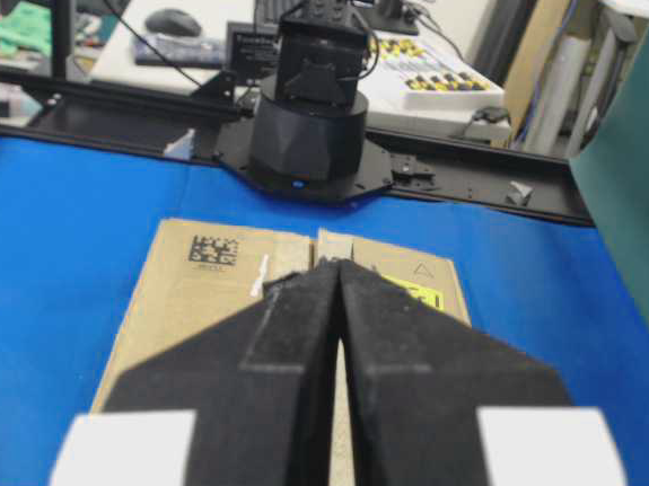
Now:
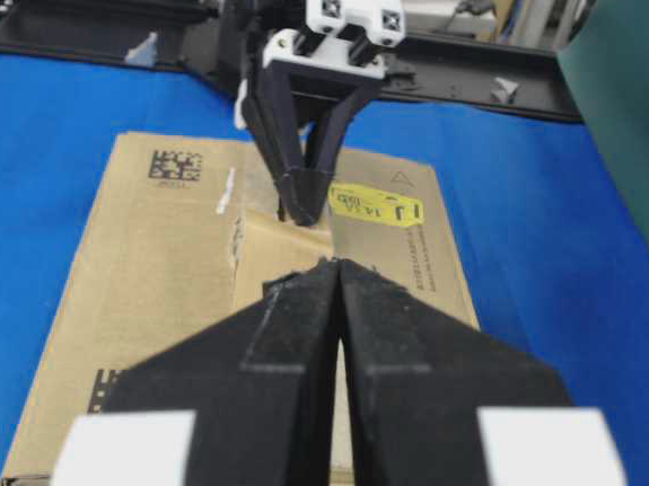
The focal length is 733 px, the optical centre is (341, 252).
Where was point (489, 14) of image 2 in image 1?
[504, 122]
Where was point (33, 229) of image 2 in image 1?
[72, 306]
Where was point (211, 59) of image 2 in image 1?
[244, 155]
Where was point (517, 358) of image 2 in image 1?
on the gripper
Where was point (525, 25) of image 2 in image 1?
[538, 133]
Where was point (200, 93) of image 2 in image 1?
[232, 185]
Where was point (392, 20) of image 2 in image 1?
moved
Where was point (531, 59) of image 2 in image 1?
[544, 165]
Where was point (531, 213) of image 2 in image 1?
[544, 310]
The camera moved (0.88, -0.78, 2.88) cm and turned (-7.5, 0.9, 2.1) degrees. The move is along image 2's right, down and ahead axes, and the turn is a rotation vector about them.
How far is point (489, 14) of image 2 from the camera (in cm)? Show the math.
In image 1: (504, 122)
Lens distortion: small
With the camera's turn undone = (504, 122) rotated by (7.5, -0.9, -2.1) degrees = (490, 15)
Parallax in x = 490 - 489 = 1 px, too small to triangulate
Estimated depth ≈ 115.2 cm
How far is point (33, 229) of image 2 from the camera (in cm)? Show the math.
In image 1: (72, 306)
Lens distortion: small
With the camera's turn undone = (72, 306) rotated by (7.5, -0.9, -2.1) degrees = (60, 220)
Parallax in x = 60 - 33 = 27 px
Pixels from centre = 60 - 341 = -281 px
Depth = (focal length × move right - pixels from centre × move ahead) / parallax = (733 × 0.88 - (-281) × 2.88) / 27 = (645.04 - (-809.28)) / 27 = 1454.32 / 27 = 53.9 cm
